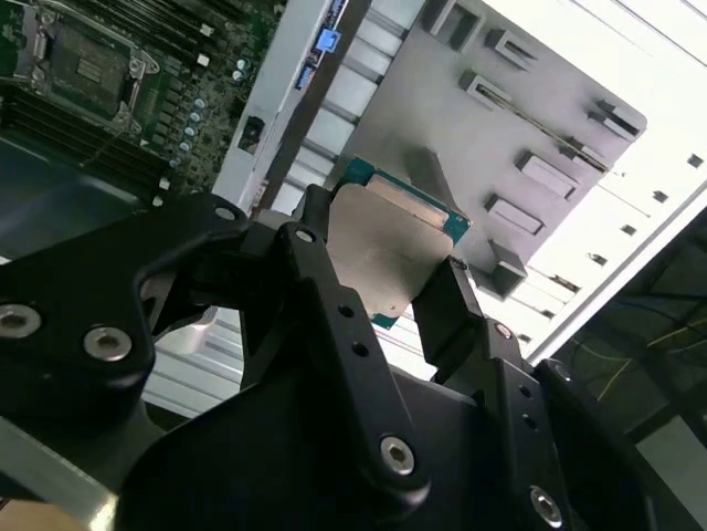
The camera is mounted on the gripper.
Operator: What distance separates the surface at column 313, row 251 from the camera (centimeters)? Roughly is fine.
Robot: It's 10 cm away.
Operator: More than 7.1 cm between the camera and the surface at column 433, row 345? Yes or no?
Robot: yes
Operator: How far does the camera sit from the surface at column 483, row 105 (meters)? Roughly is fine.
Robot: The camera is 0.37 m from the surface at column 483, row 105.
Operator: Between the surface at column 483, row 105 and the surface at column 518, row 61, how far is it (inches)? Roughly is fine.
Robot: They're about 2 in apart.
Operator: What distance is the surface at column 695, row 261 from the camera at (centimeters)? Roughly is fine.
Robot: 131 cm or so.
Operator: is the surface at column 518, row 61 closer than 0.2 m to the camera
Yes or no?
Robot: no
